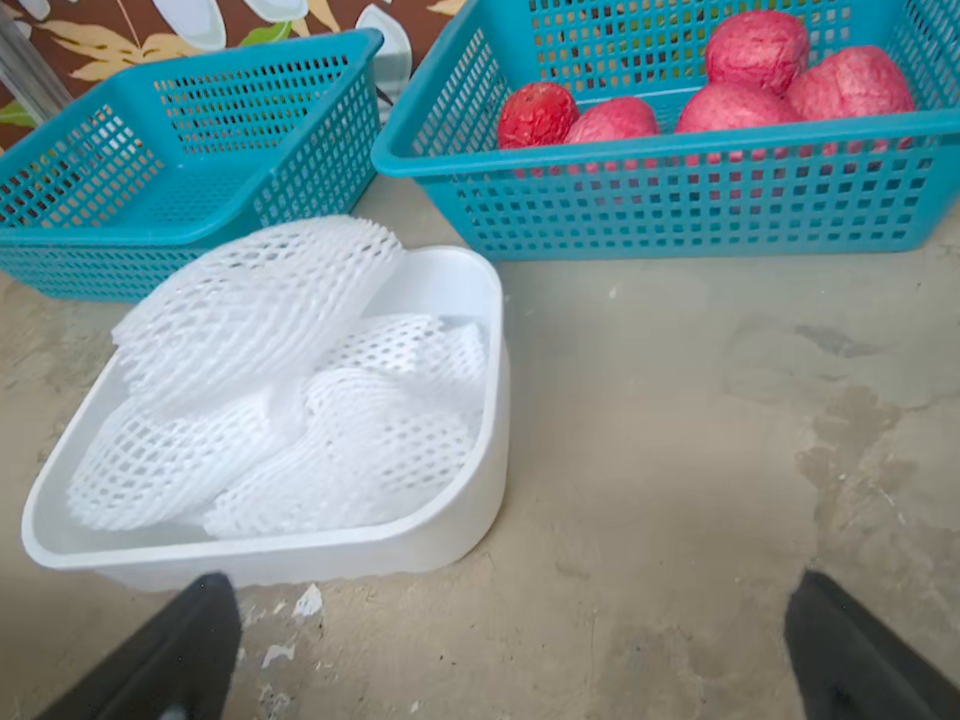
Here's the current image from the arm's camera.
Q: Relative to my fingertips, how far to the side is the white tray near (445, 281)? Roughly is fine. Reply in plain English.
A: Measured left/right from the fingertips, the white tray sits 4 centimeters left.
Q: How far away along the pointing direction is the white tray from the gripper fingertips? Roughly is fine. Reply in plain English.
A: Looking down the gripper's axis, the fingertips are behind the white tray by 25 centimeters.
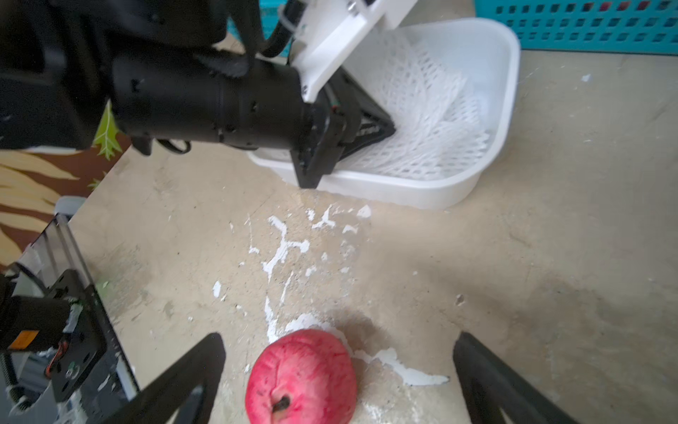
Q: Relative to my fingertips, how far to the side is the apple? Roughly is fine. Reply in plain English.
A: Measured left/right from the fingertips, the apple sits 2 centimeters left.
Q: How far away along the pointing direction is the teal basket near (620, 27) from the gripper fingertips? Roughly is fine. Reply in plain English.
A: Looking down the gripper's axis, the fingertips are behind the teal basket near (620, 27) by 18 centimeters.
